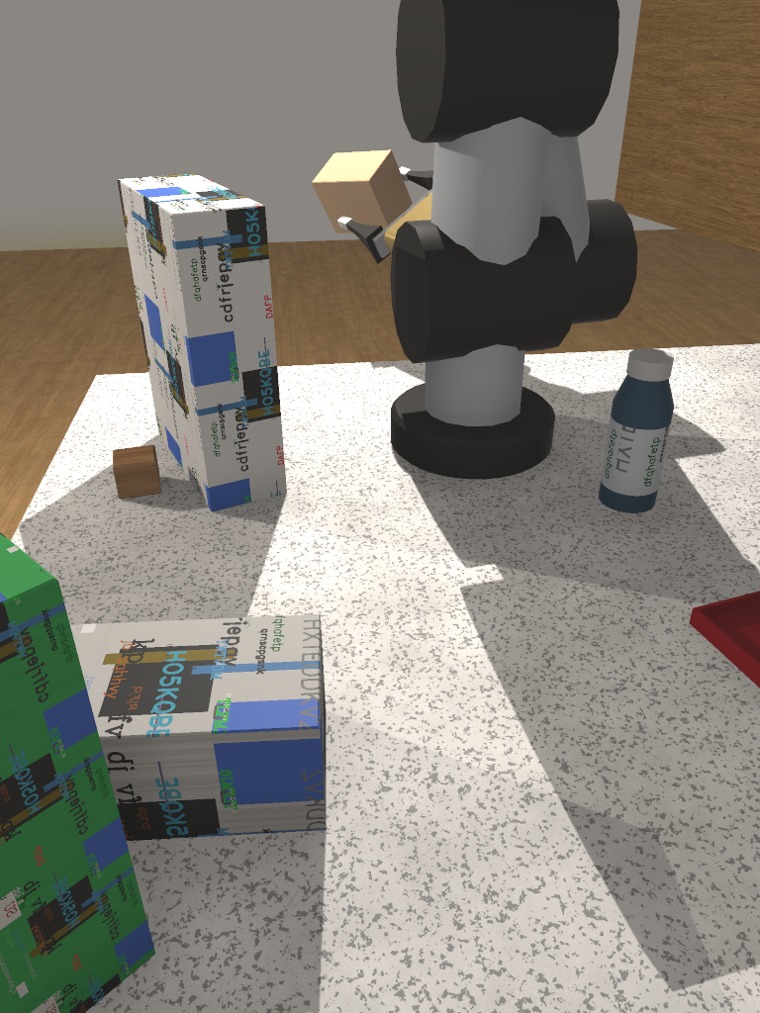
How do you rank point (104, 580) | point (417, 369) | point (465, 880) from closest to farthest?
point (465, 880)
point (104, 580)
point (417, 369)

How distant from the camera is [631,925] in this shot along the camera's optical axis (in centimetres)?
32.4

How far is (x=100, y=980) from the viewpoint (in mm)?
296

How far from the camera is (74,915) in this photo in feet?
0.90

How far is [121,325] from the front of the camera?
333.1cm

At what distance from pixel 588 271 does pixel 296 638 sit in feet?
1.48

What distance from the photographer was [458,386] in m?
0.64

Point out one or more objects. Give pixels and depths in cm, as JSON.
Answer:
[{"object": "block", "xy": [137, 471], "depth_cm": 61.4}]

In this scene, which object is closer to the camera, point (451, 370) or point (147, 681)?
point (147, 681)

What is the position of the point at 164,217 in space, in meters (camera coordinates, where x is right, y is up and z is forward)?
(-0.137, 0.185, 0.511)

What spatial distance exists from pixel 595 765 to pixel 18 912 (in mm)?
262

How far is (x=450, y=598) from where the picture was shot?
1.676ft

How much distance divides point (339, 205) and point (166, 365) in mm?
390

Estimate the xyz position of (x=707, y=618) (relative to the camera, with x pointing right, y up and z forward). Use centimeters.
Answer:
(19.3, -6.6, 47.3)

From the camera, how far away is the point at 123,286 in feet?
12.63

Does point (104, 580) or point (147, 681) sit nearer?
point (147, 681)

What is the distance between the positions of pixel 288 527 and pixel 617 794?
0.980 feet

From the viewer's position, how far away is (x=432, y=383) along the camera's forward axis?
0.65 m
